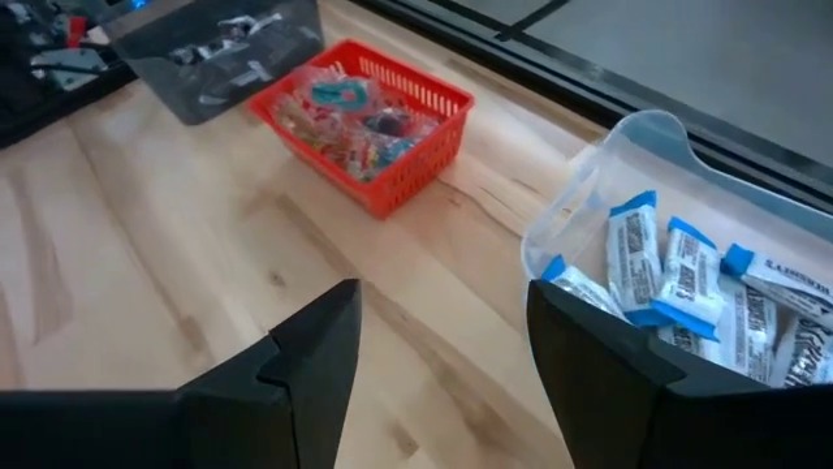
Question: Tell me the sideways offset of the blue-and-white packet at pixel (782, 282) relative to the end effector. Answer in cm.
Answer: right by 18.7 centimetres

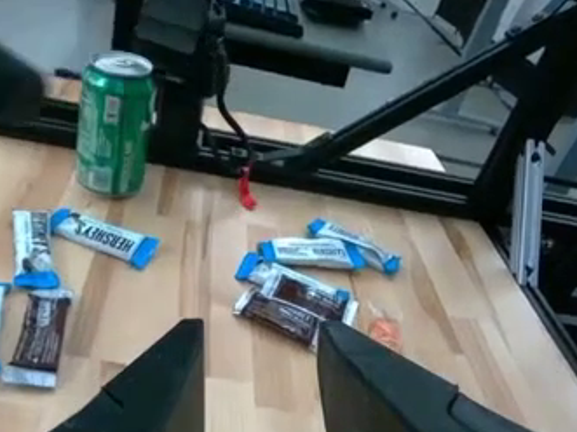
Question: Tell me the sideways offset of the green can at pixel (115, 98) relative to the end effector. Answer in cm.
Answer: left by 9.2 centimetres

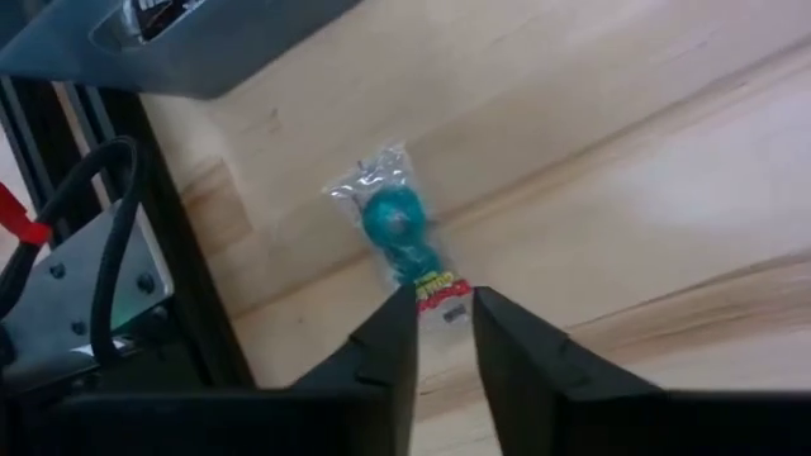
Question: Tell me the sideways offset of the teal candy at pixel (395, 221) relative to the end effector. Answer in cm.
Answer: left by 1.5 centimetres

